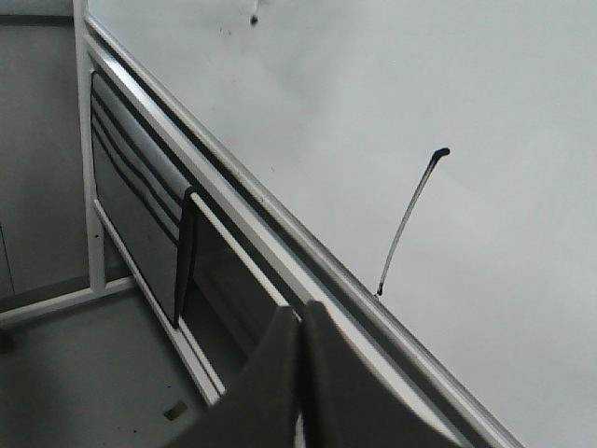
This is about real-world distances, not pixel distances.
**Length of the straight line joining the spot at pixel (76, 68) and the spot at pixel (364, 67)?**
~75.1 centimeters

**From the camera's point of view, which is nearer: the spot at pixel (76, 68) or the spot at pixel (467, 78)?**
The spot at pixel (467, 78).

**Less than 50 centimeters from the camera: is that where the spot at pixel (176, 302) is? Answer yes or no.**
No.

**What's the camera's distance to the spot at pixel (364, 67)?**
Roughly 32.8 centimeters.

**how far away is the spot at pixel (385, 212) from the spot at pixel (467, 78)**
approx 11.1 centimeters

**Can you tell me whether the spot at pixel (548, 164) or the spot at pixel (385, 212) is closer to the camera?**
The spot at pixel (548, 164).

